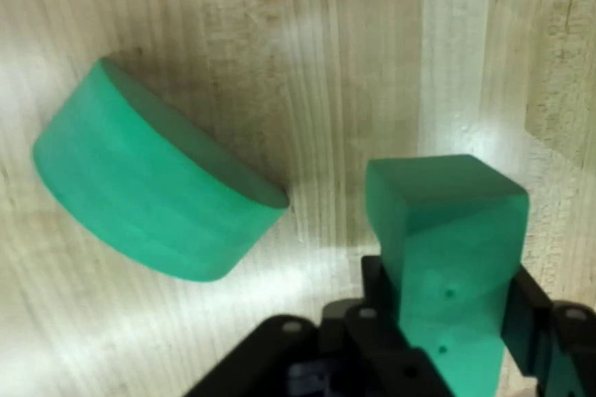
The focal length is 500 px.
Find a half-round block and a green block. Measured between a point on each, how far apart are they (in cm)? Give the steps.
Half-round block: pixel (153, 176), depth ≈ 14.5 cm
Green block: pixel (453, 272), depth ≈ 14.7 cm
Difference in the image plane ≈ 9.2 cm
Depth difference = 14.7 - 14.5 = 0.2 cm
Total distance = √(difference in the image plane² + depth difference²) = √(9.2² + 0.2²) = 9.2 cm
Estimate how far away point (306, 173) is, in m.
0.20
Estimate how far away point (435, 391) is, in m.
0.09
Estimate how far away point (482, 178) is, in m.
0.15
